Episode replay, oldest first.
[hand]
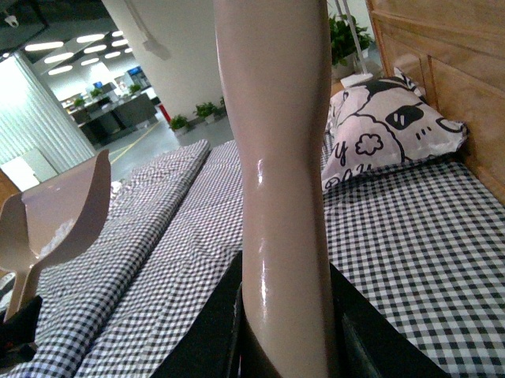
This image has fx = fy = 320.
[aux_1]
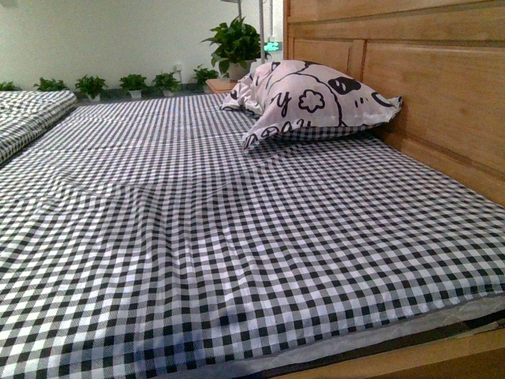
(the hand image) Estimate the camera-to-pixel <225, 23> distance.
10.5 centimeters
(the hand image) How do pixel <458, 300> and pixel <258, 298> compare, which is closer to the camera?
Pixel <258, 298>
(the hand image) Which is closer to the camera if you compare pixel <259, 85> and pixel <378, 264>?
Pixel <259, 85>
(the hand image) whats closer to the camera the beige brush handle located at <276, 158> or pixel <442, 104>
The beige brush handle located at <276, 158>
